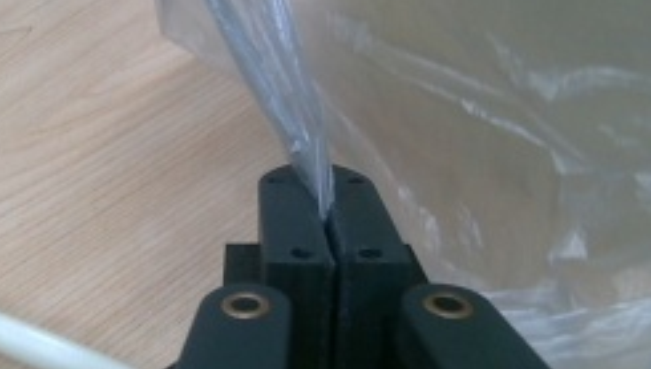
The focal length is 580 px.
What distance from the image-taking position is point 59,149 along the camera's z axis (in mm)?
182

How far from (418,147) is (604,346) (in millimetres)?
69

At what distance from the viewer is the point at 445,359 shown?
63 millimetres

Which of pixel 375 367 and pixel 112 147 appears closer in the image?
pixel 375 367

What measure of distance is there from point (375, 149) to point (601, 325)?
0.073 metres

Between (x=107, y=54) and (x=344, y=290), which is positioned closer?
(x=344, y=290)

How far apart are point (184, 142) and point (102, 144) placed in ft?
0.093

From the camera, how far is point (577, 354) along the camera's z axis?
112 mm

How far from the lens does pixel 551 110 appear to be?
158 mm

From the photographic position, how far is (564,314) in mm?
120

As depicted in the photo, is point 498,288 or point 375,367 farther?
point 498,288

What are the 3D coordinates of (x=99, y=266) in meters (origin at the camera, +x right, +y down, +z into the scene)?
(-0.065, 0.024, 0.159)

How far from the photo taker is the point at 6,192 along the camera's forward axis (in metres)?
0.175

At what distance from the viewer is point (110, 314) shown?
0.495 feet

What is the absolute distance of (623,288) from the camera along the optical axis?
120 mm

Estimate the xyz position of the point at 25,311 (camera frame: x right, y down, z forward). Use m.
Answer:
(-0.085, 0.036, 0.153)

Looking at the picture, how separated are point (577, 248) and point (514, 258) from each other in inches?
0.51

